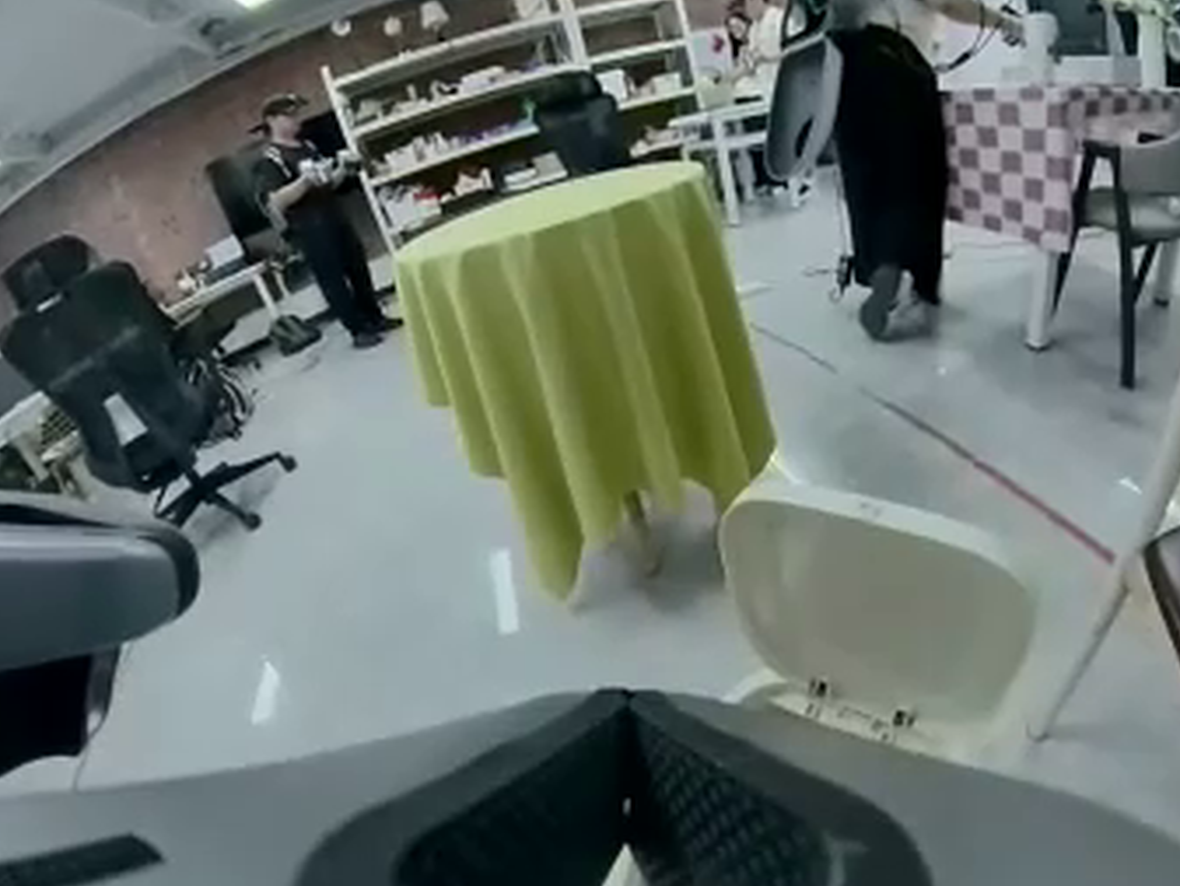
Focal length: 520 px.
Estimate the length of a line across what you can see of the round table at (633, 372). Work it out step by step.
Physical span ≈ 55.0 cm
Edge pixels: (454, 424), (750, 339)
Apparent span = √((750 - 454)² + (424 - 339)²) = 308 px
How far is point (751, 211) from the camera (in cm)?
376.4
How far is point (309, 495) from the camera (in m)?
1.719
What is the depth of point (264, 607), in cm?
124.9
